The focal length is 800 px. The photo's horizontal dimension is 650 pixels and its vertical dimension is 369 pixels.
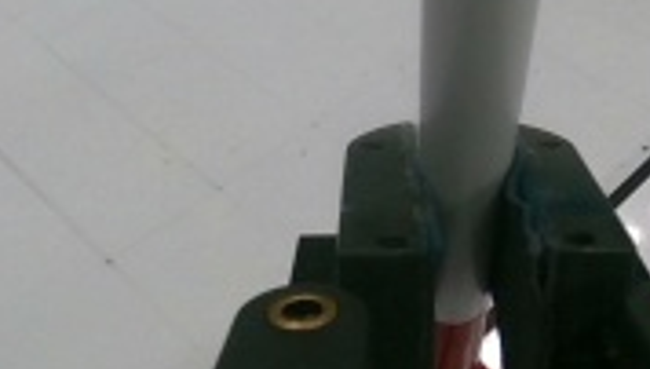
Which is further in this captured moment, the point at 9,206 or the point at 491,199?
the point at 9,206

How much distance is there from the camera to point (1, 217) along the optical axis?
19.4 cm

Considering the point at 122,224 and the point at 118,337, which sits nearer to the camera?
the point at 118,337

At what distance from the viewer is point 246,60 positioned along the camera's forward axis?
0.23 metres

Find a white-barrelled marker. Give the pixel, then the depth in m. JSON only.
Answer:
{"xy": [480, 9], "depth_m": 0.079}

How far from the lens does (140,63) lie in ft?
0.75

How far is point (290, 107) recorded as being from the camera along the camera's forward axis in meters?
0.21

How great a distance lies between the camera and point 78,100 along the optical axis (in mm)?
221

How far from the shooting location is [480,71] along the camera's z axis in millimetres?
84

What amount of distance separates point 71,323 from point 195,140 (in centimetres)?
5.7

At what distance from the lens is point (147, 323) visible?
16.8cm

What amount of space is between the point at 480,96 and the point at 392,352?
0.03 m

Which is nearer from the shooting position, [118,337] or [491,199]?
[491,199]

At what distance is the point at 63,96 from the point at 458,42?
6.40 inches

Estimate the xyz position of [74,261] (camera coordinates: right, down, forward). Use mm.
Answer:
(-55, 17, 182)

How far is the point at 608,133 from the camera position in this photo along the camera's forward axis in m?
0.19

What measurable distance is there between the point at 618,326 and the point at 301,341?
3.1cm

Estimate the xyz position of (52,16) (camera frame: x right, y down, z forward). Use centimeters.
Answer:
(-7.9, -4.9, 24.9)
